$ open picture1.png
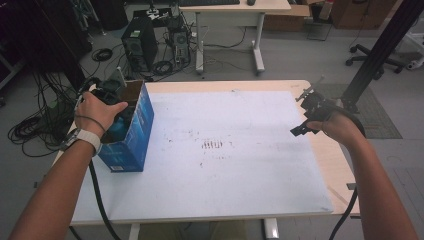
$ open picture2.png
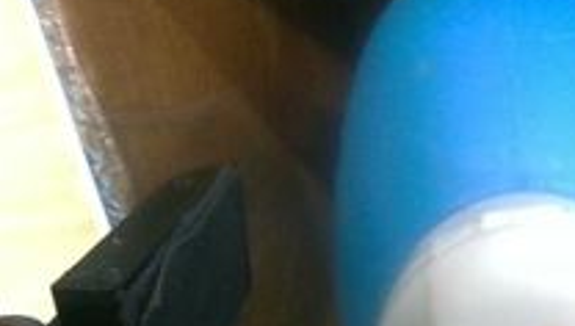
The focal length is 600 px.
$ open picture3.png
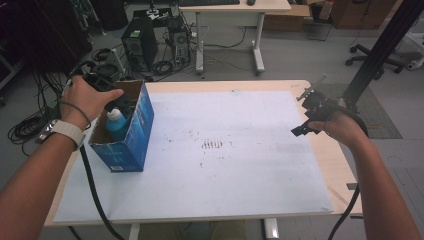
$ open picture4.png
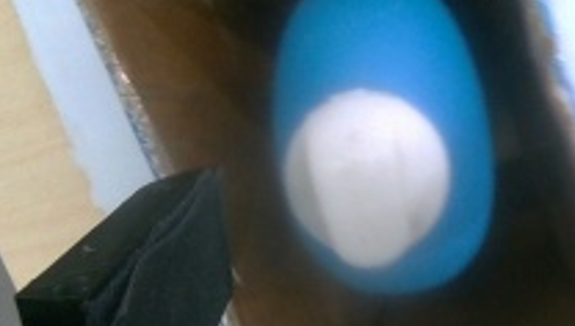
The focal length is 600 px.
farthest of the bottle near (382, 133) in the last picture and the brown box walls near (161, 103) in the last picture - the brown box walls
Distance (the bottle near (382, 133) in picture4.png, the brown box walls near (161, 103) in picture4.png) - 0.078m
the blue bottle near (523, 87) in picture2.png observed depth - 0.062m
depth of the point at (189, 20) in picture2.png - 0.121m
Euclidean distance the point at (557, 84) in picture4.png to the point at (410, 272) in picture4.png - 0.056m
